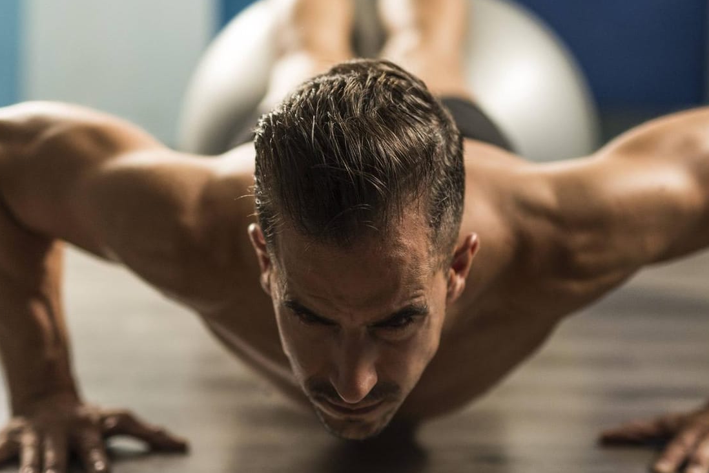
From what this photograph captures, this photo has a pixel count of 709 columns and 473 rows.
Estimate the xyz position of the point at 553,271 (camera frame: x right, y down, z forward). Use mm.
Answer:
(227, 39, 1230)

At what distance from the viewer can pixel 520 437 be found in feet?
4.78

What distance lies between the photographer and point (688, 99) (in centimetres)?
335

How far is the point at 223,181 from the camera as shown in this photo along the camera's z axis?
1203 mm

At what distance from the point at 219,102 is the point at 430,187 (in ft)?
5.13

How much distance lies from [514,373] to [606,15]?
1965mm

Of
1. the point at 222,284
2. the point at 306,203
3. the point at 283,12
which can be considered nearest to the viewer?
the point at 306,203

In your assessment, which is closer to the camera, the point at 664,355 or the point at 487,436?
the point at 487,436

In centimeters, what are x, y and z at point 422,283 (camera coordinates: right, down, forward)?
(6, 4, 97)

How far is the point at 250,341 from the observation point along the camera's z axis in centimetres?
129

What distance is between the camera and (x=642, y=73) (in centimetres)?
340

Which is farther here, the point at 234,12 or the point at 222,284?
the point at 234,12

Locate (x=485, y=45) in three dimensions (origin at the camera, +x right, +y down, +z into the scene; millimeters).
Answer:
(299, -436, 2454)

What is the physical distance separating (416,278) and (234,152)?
1.42 feet

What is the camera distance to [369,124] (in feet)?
3.10

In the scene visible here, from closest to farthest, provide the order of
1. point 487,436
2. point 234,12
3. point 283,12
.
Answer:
1. point 487,436
2. point 283,12
3. point 234,12

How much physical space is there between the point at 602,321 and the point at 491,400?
65cm

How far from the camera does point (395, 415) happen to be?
138 centimetres

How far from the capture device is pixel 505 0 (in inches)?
107

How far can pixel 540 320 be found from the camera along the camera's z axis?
1323 millimetres

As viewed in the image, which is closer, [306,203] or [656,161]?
[306,203]

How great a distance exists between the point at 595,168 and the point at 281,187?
0.45 metres

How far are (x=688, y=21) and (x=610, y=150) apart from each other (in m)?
2.28
